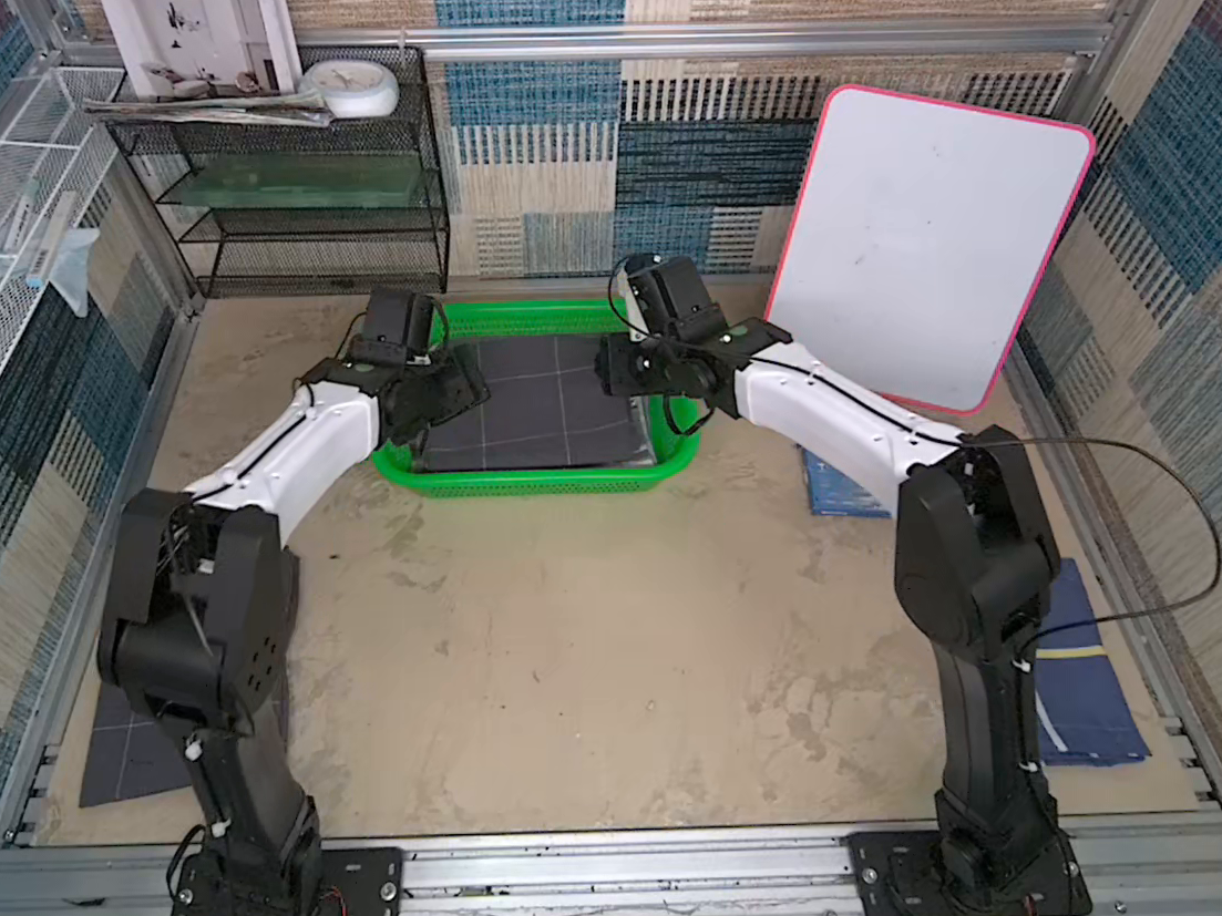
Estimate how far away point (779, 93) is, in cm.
104.6
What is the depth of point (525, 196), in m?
1.16
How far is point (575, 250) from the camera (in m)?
1.23
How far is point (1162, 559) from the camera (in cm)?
93.1
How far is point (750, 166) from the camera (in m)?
1.13
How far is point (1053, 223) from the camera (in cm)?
91.2
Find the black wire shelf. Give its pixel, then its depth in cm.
(351, 206), 94.8 cm
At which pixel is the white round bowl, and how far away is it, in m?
(350, 89), 0.908 m
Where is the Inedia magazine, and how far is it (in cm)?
(202, 12), 84.6 cm
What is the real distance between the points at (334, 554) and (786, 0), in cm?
81.2
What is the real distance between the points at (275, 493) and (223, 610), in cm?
7.9
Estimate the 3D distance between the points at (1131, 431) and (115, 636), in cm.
105.0
